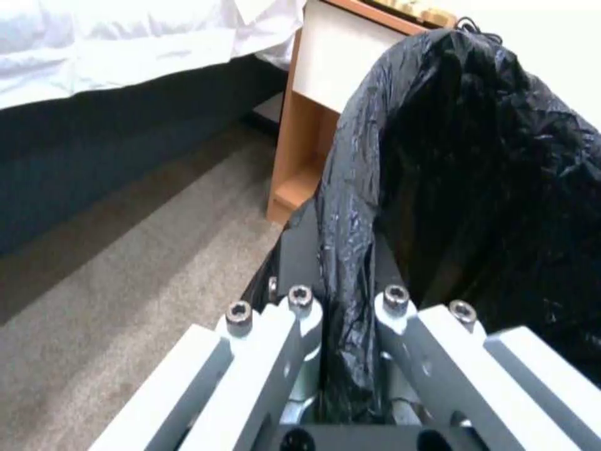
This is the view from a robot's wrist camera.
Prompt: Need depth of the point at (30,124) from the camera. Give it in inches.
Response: Depth: 12.6 in.

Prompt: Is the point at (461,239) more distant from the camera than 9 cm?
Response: yes

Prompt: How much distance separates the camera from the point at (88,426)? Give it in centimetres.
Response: Roughly 42.9 cm.

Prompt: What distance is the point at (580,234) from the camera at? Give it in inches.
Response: Approximately 7.1 in.

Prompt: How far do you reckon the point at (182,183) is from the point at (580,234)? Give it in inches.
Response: Straight line: 32.8 in.

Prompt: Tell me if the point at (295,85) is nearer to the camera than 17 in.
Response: no

